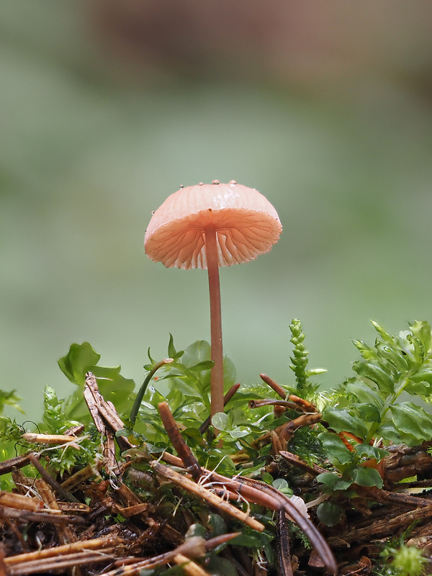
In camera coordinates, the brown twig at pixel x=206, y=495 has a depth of 69 millimeters.
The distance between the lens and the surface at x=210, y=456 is 79 millimeters.
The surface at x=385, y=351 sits 82 millimeters from the camera.
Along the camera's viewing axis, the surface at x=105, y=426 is 84 millimeters out.
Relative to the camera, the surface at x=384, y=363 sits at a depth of 82 millimeters.
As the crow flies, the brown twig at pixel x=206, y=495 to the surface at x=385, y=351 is 31 millimeters.
